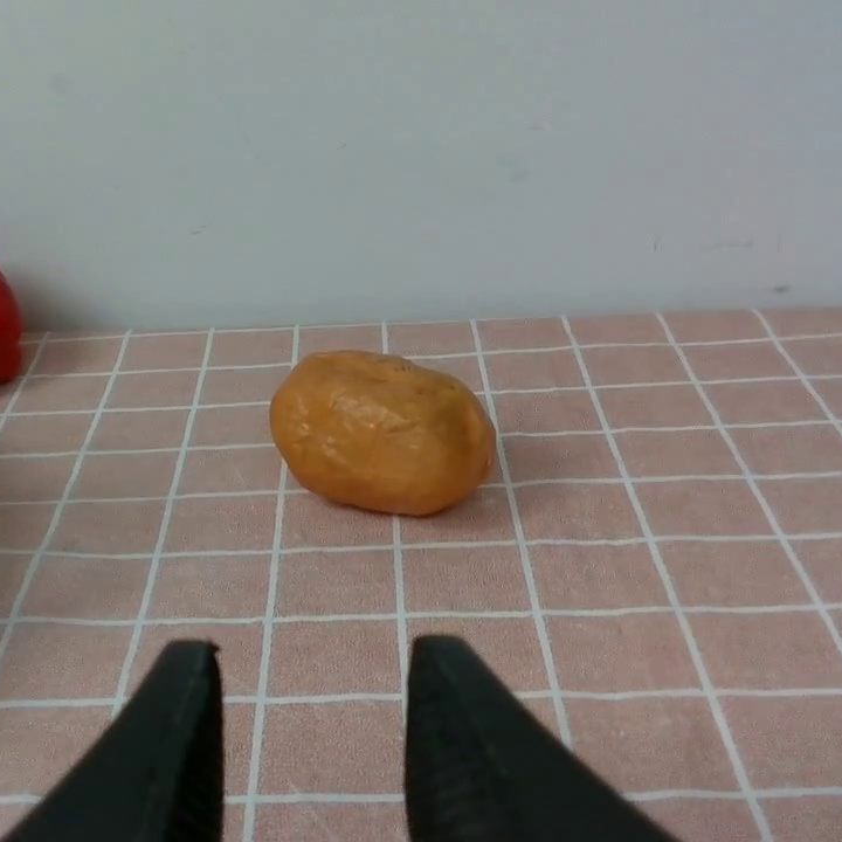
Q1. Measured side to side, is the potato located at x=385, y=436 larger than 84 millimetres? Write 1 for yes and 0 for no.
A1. 0

